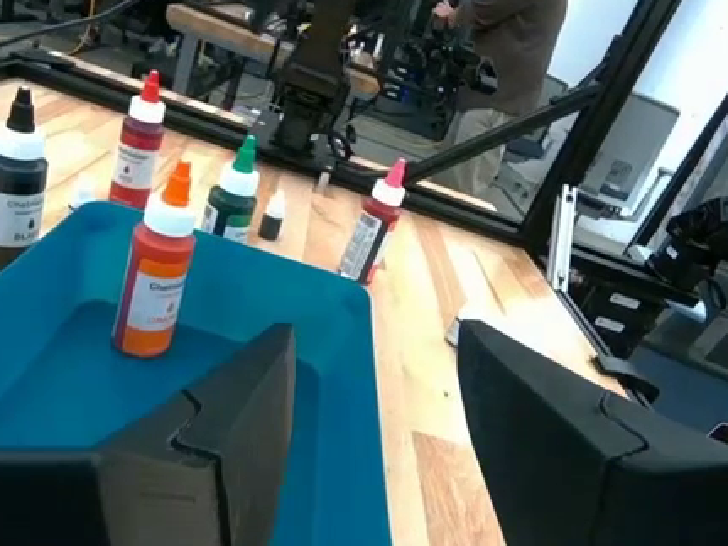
Which side of the orange-topped bottle at (164,242) would you tap to send it away from the middle of the picture, left or right?
right
If the two objects were slid sideways until they lined up along the camera's line of sight, which would block the other from view, the orange-topped bottle at (164,242) or the red bottle at (142,129)?
the orange-topped bottle
